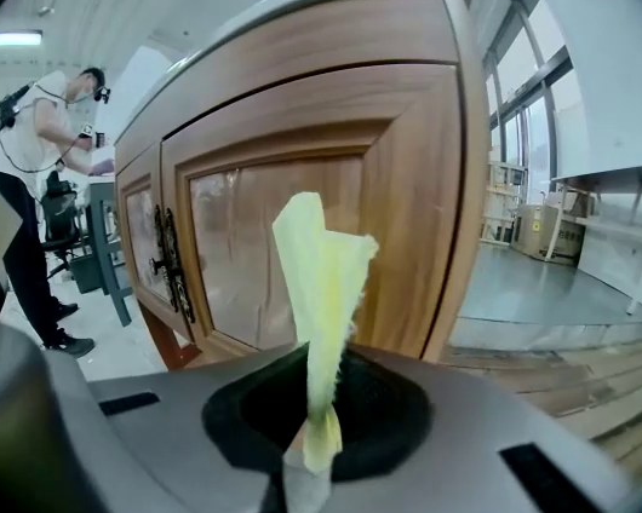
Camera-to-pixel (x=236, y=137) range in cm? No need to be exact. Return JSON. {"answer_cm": 11}
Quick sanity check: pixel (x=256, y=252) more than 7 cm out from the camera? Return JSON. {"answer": true}
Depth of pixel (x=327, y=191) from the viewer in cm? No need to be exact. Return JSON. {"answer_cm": 11}
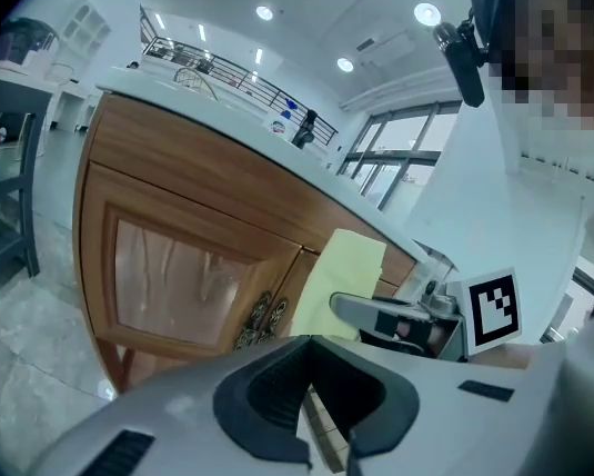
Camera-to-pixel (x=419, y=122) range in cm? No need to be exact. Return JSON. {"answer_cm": 313}
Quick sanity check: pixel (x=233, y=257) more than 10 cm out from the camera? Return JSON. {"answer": true}
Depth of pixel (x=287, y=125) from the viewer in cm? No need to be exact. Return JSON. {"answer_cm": 44}
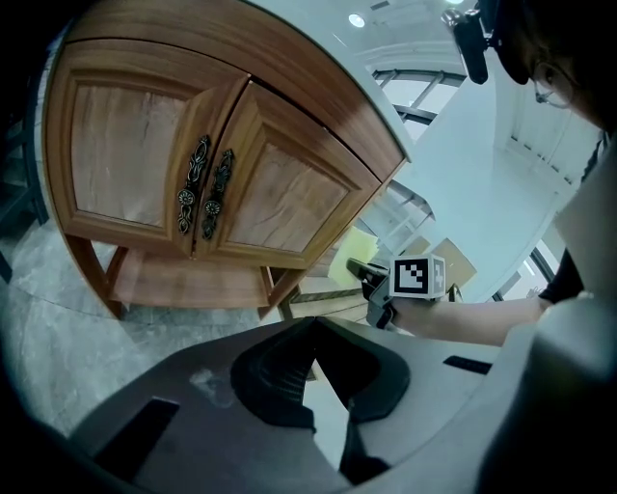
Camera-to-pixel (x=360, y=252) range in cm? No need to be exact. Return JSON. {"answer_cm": 32}
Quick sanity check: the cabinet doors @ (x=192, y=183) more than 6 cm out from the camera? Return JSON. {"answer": true}
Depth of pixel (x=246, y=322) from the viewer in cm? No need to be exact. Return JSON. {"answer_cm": 54}
